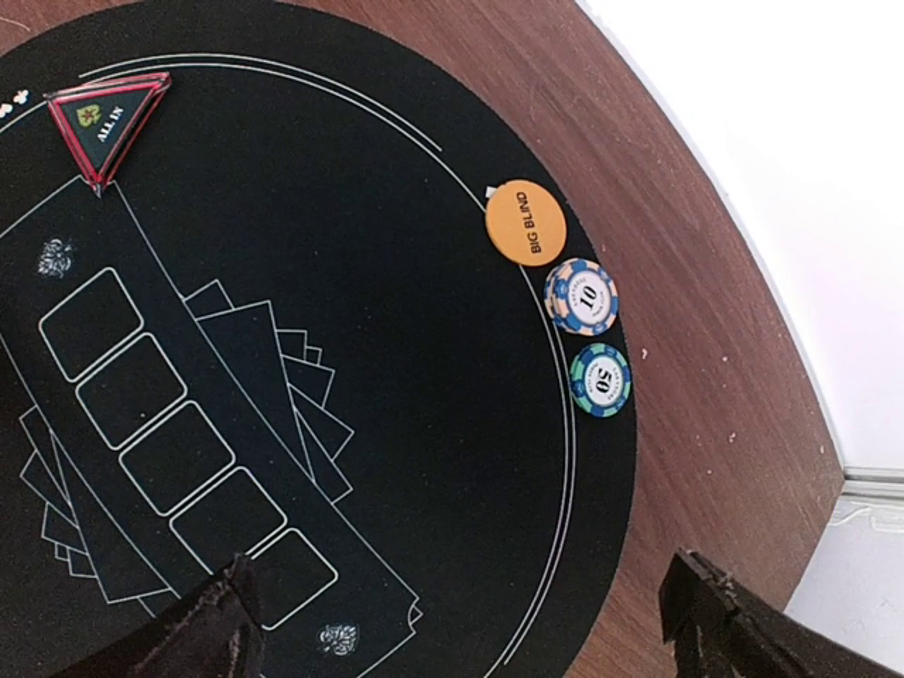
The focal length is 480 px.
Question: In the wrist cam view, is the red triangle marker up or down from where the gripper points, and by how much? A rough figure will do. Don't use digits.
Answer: Up twelve centimetres.

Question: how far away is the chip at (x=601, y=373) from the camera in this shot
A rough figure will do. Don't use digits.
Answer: Twenty-five centimetres.

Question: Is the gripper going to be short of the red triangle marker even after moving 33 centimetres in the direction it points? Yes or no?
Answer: No.

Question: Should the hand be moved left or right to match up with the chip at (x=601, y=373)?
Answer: Right.

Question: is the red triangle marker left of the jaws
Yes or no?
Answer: Yes.

